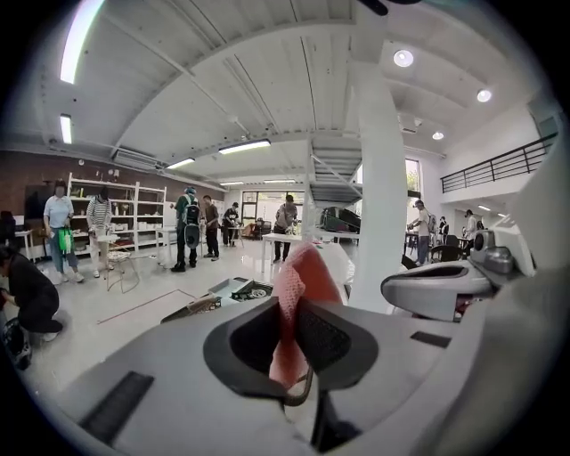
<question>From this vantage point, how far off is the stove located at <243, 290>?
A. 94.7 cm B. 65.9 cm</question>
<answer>B</answer>
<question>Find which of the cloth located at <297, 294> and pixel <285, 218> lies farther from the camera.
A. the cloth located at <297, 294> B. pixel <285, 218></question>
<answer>B</answer>
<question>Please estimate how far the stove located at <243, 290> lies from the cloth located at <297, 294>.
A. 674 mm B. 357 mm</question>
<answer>A</answer>
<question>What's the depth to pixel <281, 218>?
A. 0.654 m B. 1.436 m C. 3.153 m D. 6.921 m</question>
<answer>C</answer>
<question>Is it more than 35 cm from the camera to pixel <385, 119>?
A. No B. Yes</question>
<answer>B</answer>
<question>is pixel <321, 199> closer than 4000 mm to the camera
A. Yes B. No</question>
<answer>A</answer>
